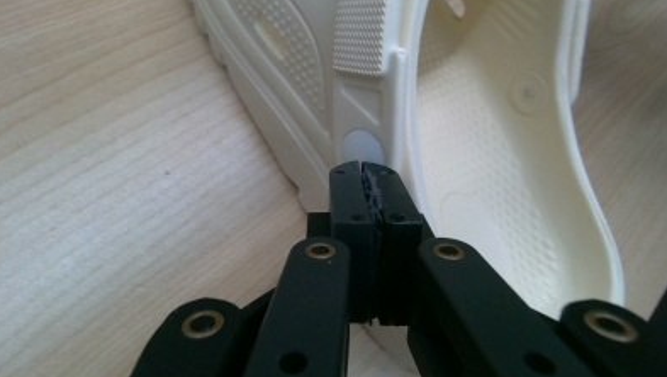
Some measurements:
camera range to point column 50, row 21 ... 5.5 inches.
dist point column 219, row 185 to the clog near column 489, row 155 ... 4.9 inches.
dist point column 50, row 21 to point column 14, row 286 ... 4.0 inches.
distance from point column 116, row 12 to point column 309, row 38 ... 3.9 inches.
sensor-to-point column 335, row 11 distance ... 3.8 inches.
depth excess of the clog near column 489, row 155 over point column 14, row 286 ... 2.4 inches.
